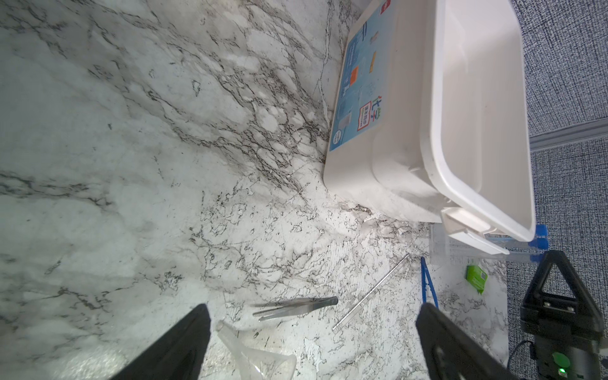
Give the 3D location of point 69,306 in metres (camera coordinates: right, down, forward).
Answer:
(-0.186, 0.079, 0.162)

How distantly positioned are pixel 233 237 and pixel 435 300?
378 mm

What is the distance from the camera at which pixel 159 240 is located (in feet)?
0.642

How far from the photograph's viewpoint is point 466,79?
361 millimetres

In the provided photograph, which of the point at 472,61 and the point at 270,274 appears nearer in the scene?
the point at 270,274

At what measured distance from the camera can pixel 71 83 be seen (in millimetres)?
175

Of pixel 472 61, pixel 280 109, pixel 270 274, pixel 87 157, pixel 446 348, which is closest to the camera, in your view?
pixel 446 348

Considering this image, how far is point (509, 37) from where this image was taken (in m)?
0.331

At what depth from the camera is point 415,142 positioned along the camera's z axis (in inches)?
6.59

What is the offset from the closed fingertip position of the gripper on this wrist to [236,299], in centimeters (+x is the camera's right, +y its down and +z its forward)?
(-8.1, 5.3, 13.2)

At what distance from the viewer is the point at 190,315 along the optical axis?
8.6 centimetres

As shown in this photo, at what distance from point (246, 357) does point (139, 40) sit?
1.034 ft

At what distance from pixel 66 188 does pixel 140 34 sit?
0.483 feet

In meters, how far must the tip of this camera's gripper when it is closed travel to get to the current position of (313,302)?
0.197

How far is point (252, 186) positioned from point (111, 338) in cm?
16.8

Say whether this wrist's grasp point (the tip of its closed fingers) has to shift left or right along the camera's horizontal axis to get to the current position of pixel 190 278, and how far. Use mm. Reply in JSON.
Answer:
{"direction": "left", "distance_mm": 118}

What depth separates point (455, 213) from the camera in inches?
7.75

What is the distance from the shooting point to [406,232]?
0.398 m

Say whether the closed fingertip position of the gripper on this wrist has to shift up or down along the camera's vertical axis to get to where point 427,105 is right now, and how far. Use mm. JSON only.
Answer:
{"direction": "up", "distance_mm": 111}

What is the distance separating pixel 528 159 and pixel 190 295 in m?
0.429

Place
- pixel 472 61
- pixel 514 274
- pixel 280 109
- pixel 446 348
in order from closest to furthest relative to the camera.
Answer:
1. pixel 446 348
2. pixel 280 109
3. pixel 472 61
4. pixel 514 274

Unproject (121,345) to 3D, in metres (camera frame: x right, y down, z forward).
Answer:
(-0.158, 0.116, 0.175)

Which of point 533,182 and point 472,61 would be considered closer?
point 472,61

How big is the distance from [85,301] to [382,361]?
368mm

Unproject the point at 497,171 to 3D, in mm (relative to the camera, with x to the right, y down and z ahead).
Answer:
(258, -31, 296)

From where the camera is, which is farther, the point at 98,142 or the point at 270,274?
the point at 270,274

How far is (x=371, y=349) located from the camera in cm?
32.1
